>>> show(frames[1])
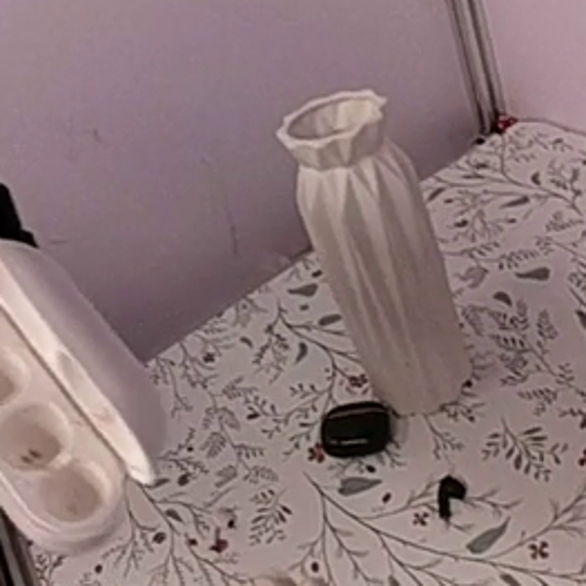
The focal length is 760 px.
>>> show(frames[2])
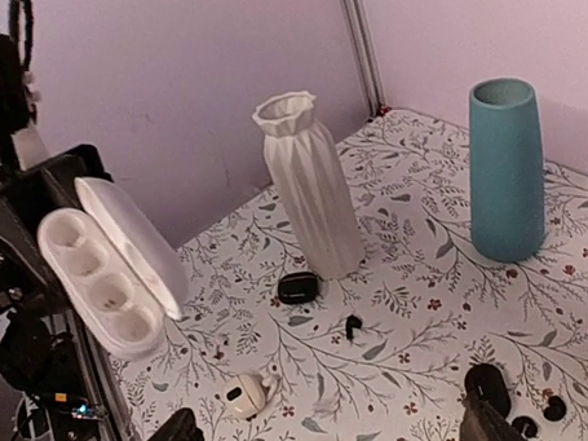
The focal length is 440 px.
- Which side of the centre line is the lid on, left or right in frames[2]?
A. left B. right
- A
